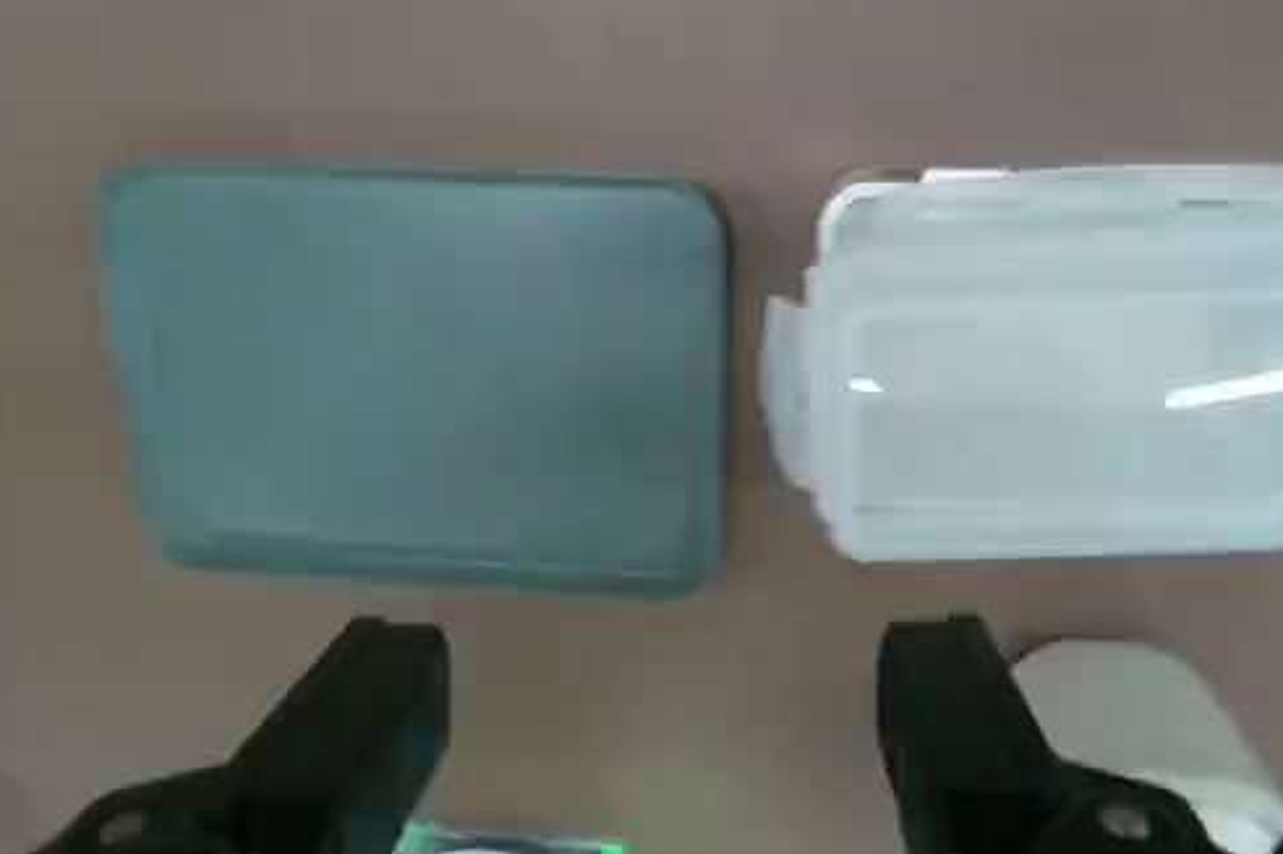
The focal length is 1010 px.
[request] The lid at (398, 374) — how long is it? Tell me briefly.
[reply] 35.6 centimeters or so.
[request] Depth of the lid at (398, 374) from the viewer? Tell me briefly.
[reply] 57.4 centimeters from the camera.
